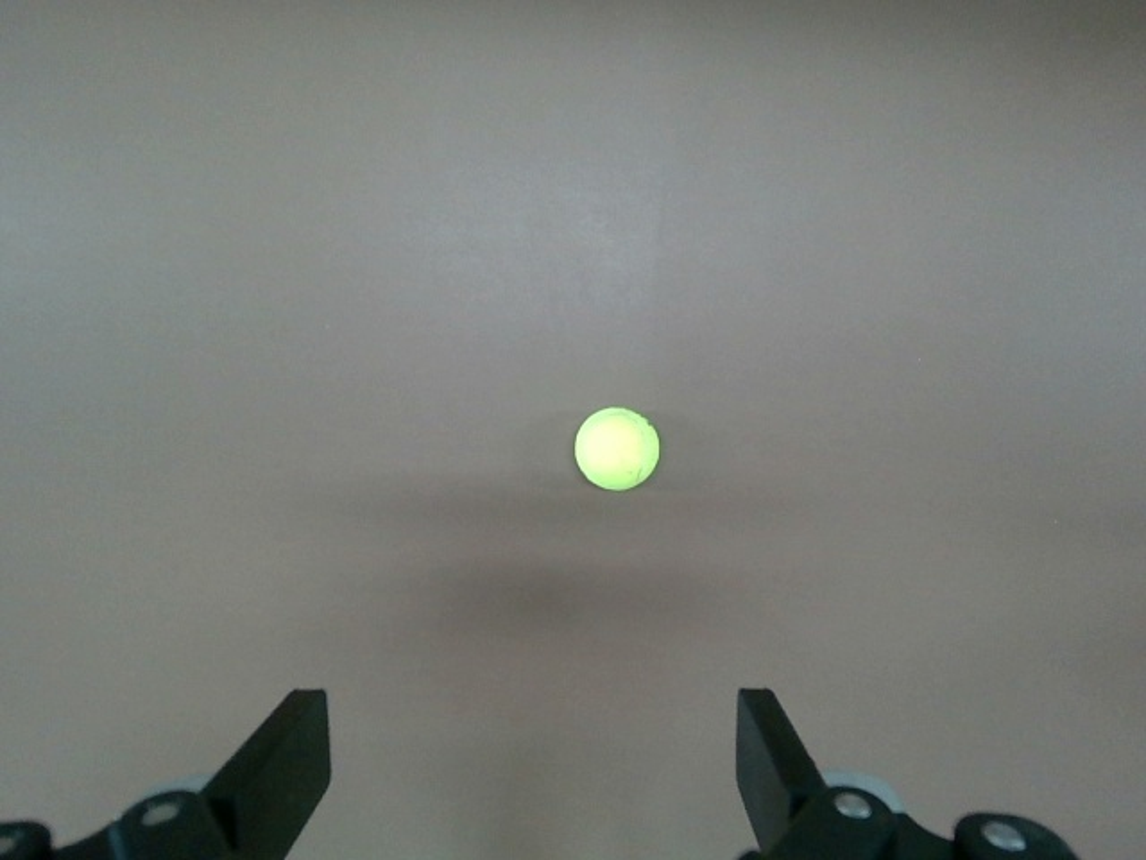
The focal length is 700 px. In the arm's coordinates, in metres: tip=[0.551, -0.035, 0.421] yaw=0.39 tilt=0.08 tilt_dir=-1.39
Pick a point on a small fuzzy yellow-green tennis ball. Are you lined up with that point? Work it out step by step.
Small fuzzy yellow-green tennis ball: at (618, 443)
Spot straight below the gripper: (574, 428)
Error right in the image ≈ 0.035 m
Error up in the image ≈ -0.005 m
Image right, in the arm's axes = (cos(yaw), sin(yaw)) = (cos(0.39), sin(0.39)) = (0.925, 0.380)
Image up, in the arm's axes = (-sin(yaw), cos(yaw)) = (-0.380, 0.925)
Move = error right · image right + error up · image up = 0.035 · (0.925, 0.380) + (-0.005) · (-0.380, 0.925) = (0.034, 0.009) m
Goal = tip + move = (0.551, -0.035) + (0.034, 0.009) = (0.585, -0.026) m
Distance to move = √(0.034² + 0.009²) = 0.035 m
Lined up (within 0.02 m)? 0.035 ≥ 0.02, so no
